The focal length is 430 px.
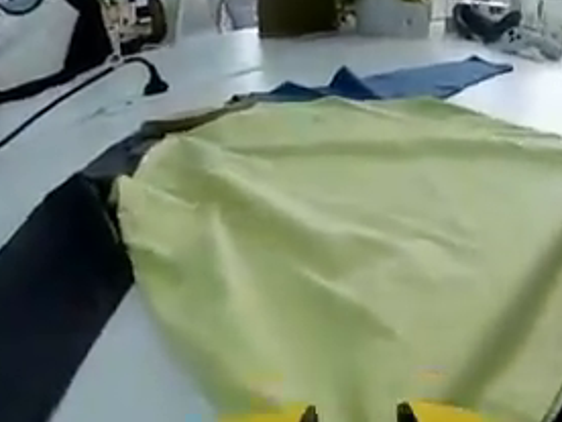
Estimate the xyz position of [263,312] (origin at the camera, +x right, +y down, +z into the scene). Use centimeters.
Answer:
(-0.9, 4.5, 18.9)

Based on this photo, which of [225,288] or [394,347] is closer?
[394,347]

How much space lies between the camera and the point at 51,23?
0.996 m

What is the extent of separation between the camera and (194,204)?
0.269m

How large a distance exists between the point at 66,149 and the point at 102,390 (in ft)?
1.161

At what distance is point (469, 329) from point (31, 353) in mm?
202

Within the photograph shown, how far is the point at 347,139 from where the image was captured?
35.4cm

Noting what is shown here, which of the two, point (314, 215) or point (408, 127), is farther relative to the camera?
point (408, 127)

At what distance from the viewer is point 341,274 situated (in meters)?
0.202

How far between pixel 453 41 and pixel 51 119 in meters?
0.833

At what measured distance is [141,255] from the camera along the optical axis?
22.5 cm

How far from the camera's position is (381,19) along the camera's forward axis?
96.2 cm

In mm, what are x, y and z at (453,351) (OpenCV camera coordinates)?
(66, 56, 153)

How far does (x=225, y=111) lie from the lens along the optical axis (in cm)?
44.5

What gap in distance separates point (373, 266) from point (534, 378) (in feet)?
0.311

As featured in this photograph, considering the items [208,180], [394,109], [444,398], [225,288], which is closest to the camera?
[444,398]

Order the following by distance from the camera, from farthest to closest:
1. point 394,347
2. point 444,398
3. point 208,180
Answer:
point 208,180 → point 394,347 → point 444,398

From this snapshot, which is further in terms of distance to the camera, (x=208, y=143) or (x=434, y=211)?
(x=208, y=143)

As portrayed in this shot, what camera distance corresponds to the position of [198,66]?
0.776 meters

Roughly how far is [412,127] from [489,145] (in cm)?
7.5

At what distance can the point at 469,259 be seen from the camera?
0.201 m

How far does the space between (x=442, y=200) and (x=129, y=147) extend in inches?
11.11

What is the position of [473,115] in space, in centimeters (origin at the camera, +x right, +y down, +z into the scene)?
(18.6, -9.5, 38.1)
